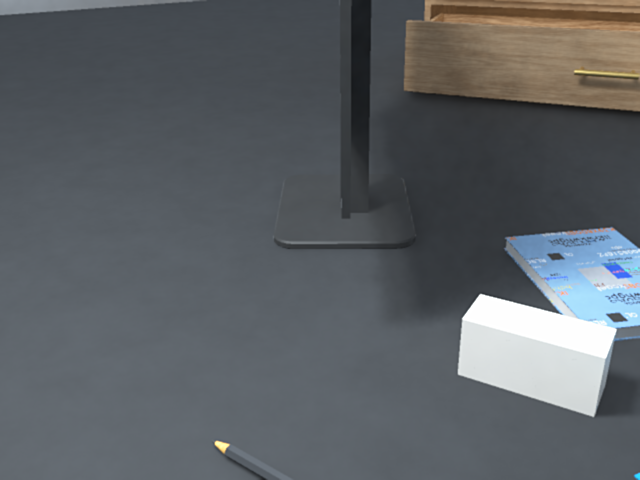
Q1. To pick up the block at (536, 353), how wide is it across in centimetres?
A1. 7.0

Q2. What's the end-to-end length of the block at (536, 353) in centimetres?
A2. 11.5

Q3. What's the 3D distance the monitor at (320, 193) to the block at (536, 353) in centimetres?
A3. 45.4

